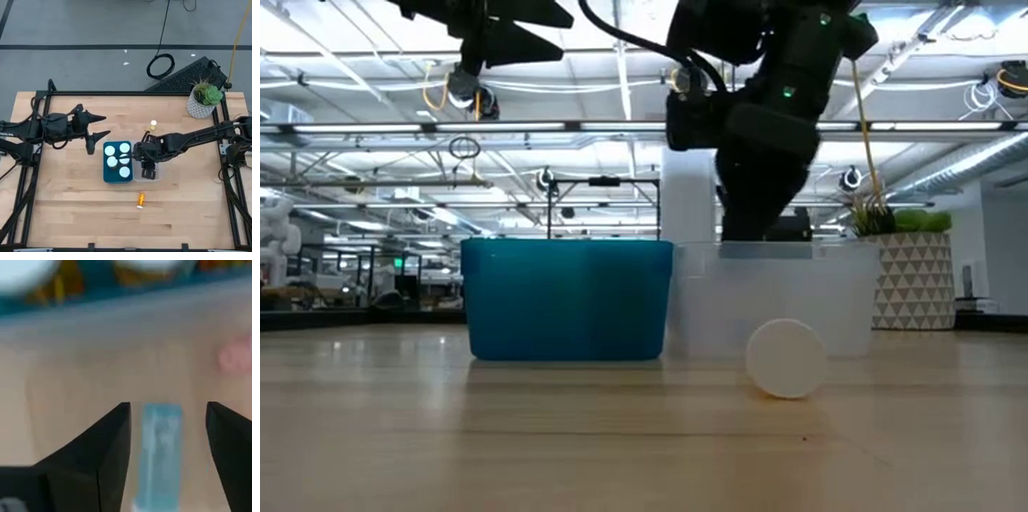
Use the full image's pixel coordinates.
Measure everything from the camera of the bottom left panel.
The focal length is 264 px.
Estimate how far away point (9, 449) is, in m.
0.16
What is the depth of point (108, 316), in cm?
16.4
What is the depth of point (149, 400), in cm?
16.4
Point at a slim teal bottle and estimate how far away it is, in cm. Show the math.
Position in the image: (161, 447)
Edges: (140, 457), (180, 458)
Size in the image = sqrt((180 - 140)^2 + (458 - 457)^2) = 40 px
Actual size ≈ 2.5 cm
Depth = focal length * actual size / size in the image = 264 * 2.5 / 40 = 16.5 cm
